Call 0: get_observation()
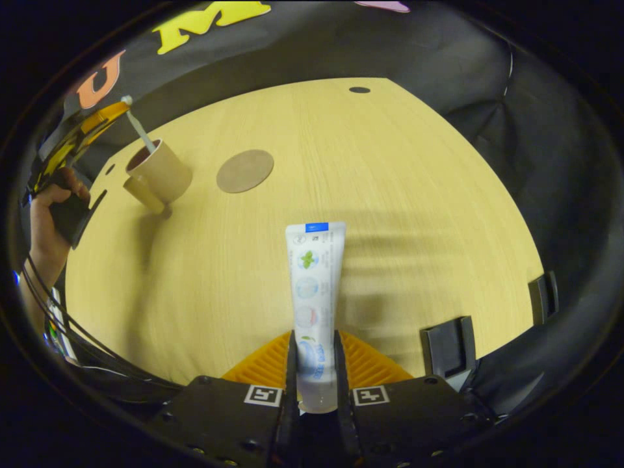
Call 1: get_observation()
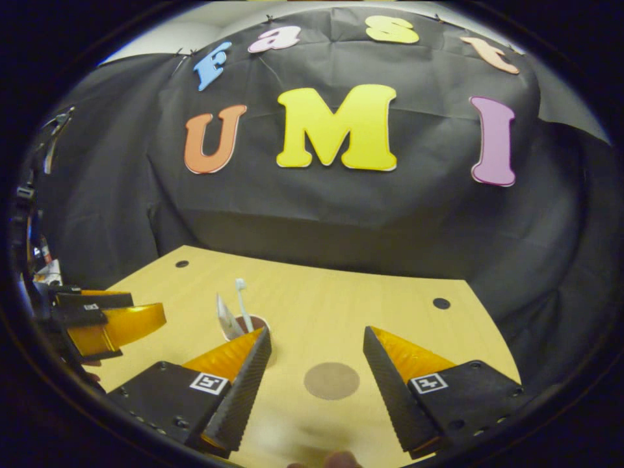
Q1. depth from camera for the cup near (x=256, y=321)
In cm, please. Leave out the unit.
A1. 32.5

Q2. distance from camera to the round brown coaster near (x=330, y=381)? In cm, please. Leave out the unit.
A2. 26.2

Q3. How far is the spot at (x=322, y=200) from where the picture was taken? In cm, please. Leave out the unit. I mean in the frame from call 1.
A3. 62.3

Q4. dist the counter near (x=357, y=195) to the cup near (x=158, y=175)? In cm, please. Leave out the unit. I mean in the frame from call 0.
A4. 27.3

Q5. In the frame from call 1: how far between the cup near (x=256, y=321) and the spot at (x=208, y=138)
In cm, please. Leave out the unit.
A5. 73.9

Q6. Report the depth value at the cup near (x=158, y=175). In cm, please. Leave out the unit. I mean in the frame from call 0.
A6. 22.5

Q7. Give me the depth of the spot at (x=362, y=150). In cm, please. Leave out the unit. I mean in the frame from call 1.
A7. 53.9

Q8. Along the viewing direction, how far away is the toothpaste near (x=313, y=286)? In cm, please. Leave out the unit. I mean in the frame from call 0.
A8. 12.9

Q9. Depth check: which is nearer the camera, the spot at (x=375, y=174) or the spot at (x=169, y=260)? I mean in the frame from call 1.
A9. spot at (x=375, y=174)

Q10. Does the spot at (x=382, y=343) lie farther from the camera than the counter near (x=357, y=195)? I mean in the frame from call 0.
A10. No.

